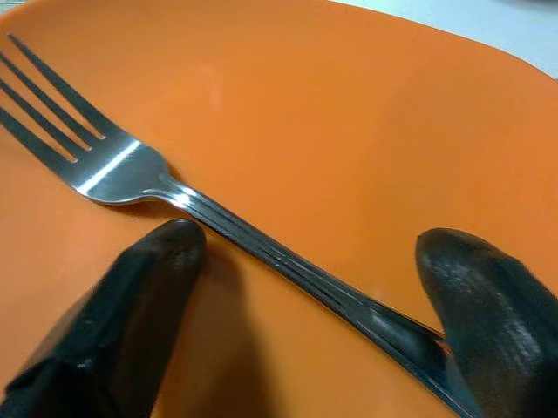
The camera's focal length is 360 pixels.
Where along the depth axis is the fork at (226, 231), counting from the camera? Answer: Approx. 10.2 cm.
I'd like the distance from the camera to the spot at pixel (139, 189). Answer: Approx. 10.6 cm.
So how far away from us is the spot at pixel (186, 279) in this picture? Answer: Approx. 8.6 cm.
